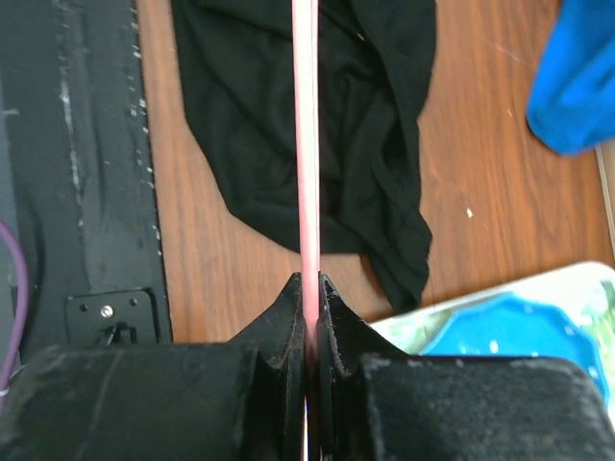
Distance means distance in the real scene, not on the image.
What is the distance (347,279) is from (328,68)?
0.588 feet

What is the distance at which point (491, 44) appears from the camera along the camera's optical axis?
35.7 cm

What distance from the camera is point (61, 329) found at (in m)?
0.315

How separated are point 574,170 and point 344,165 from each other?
24.3cm

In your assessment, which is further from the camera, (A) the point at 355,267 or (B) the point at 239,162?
(A) the point at 355,267

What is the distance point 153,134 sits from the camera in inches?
12.77

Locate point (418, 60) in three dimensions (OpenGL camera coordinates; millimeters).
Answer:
(85, 146, -310)

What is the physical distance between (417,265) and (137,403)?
294 millimetres

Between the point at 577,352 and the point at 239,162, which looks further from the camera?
the point at 577,352

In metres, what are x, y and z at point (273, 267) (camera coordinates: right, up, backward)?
(-0.037, -0.028, -0.339)

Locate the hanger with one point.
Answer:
(306,144)

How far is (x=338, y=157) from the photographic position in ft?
1.003

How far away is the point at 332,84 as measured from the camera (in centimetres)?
30.1

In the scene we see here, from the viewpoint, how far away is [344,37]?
305 millimetres

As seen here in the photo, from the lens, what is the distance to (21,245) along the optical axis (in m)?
0.310

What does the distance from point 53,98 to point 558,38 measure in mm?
459

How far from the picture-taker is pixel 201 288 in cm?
33.3

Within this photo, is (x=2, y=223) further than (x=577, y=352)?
No
